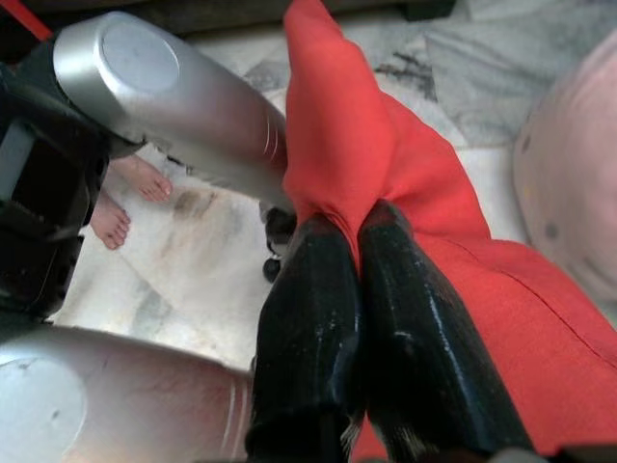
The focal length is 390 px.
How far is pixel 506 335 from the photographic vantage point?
85mm

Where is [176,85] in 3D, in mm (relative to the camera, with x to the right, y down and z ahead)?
(-96, -102, 282)

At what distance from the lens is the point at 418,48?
1.055m

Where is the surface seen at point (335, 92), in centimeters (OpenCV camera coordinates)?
(0.6, -3.4, 9.8)

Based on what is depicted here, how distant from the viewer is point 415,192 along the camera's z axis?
0.354 ft

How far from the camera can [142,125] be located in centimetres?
27.5

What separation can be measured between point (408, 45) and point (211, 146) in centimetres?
93.5

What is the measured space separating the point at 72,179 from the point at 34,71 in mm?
82

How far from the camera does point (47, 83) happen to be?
9.73 inches

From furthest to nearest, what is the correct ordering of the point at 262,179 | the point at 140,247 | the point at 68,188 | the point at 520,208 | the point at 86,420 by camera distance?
the point at 140,247 → the point at 520,208 → the point at 262,179 → the point at 68,188 → the point at 86,420

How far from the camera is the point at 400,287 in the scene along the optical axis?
60mm

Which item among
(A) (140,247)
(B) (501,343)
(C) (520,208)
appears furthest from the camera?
(A) (140,247)

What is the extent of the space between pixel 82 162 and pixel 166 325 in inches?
27.52

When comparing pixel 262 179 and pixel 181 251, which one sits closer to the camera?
pixel 262 179

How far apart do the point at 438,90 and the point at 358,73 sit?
0.974 m

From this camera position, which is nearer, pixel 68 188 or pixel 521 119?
pixel 68 188

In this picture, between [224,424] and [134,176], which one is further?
[134,176]

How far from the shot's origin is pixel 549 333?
86 millimetres

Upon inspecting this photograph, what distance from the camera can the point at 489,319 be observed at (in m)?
0.088

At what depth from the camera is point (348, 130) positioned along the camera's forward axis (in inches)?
3.66

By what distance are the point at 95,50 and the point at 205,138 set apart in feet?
0.302

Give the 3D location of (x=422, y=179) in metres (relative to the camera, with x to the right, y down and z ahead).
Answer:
(0.033, -0.013, 0.113)
